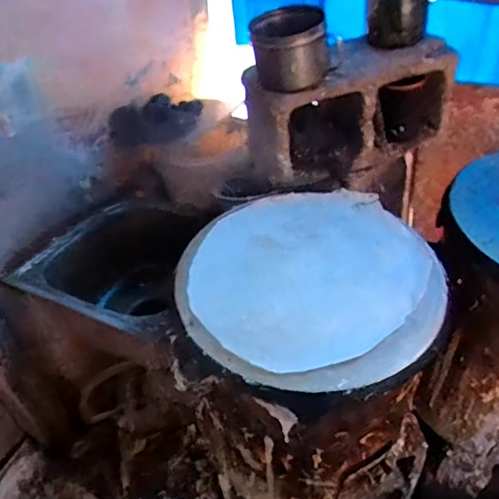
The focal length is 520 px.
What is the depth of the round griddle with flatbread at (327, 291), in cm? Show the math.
Edge pixels: (174, 291), (447, 291)
True span: about 38.6 cm
Apparent span = 447 - 174 = 273 px
Distance = focal length * true span / apparent span = 520 * 38.6 / 273 = 73.5 cm
